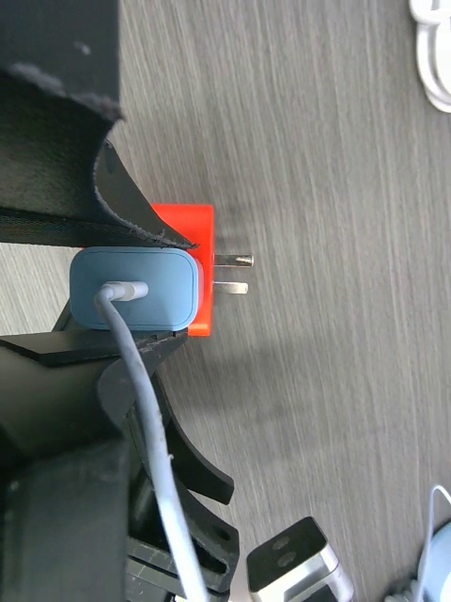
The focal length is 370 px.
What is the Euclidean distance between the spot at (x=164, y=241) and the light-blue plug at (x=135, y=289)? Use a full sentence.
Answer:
The segment joining the spot at (x=164, y=241) and the light-blue plug at (x=135, y=289) has a length of 1.9 cm.
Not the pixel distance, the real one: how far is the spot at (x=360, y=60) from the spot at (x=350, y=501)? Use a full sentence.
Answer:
The distance of the spot at (x=360, y=60) from the spot at (x=350, y=501) is about 33.3 cm.
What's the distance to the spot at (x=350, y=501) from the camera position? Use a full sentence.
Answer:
In camera coordinates, the spot at (x=350, y=501) has a depth of 31.2 cm.
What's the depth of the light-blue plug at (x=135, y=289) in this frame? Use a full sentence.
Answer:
The light-blue plug at (x=135, y=289) sits 11.6 cm from the camera.
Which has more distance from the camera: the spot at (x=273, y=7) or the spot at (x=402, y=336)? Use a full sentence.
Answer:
In terms of distance to the camera, between the spot at (x=402, y=336) and the spot at (x=273, y=7) the larger belongs to the spot at (x=402, y=336).
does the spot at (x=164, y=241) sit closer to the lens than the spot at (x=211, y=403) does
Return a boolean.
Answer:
True
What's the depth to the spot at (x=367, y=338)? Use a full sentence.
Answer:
In camera coordinates, the spot at (x=367, y=338) has a depth of 27.6 cm.
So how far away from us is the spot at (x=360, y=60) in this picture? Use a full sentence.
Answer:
From the lens, the spot at (x=360, y=60) is about 22.7 cm away.
